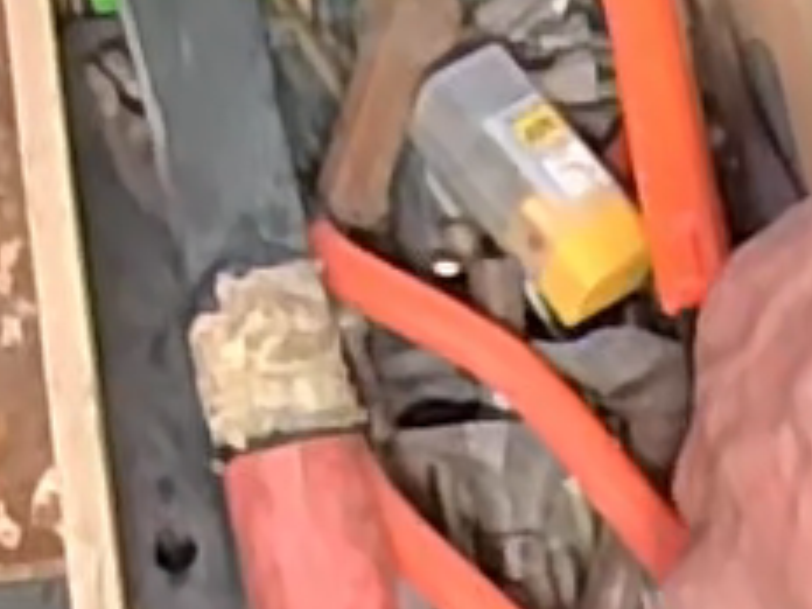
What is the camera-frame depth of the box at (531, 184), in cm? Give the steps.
Edges: (430, 76), (627, 301)
Physical size across the view ≈ 7.3 cm
Apparent size = √((627 - 430)² + (301 - 76)²) = 299 px
Focal length ≈ 2070 px
Depth = focal length · physical size / apparent size = 2070 · 7.3 / 299 = 50.5 cm
